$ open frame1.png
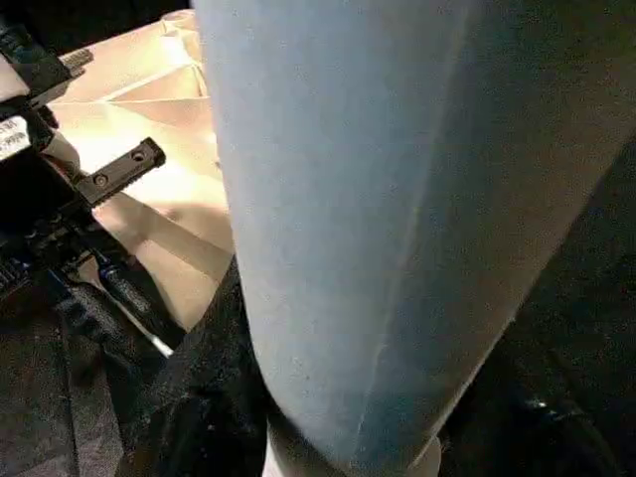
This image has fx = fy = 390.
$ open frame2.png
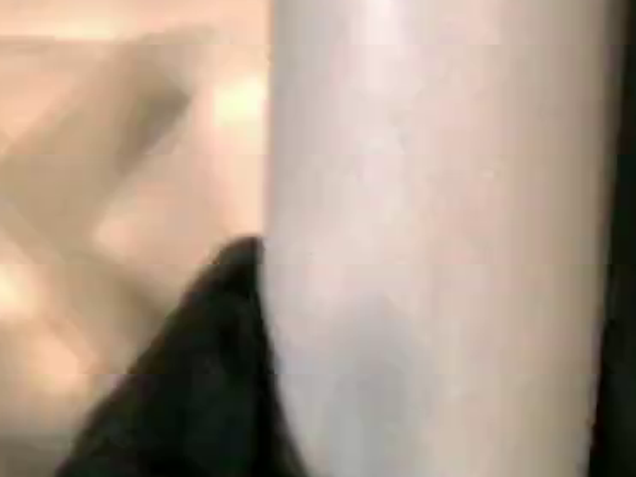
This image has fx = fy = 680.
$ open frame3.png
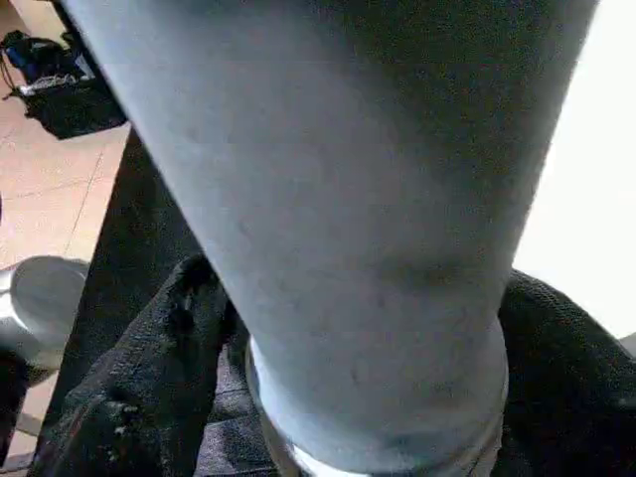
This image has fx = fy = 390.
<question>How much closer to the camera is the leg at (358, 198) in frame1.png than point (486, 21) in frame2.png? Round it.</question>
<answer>3 centimeters</answer>
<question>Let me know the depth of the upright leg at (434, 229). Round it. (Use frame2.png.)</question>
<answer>7 centimeters</answer>
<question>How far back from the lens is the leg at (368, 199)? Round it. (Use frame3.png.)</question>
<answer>4 centimeters</answer>
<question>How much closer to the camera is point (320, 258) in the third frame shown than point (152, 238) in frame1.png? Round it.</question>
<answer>19 centimeters</answer>
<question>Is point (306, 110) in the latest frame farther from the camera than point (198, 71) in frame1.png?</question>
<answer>nope</answer>
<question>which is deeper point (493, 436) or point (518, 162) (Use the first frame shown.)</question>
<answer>point (493, 436)</answer>
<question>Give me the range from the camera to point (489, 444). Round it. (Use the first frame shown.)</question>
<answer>7 centimeters</answer>
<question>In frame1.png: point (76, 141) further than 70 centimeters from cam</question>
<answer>nope</answer>
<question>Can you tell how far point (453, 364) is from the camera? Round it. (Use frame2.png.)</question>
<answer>7 centimeters</answer>
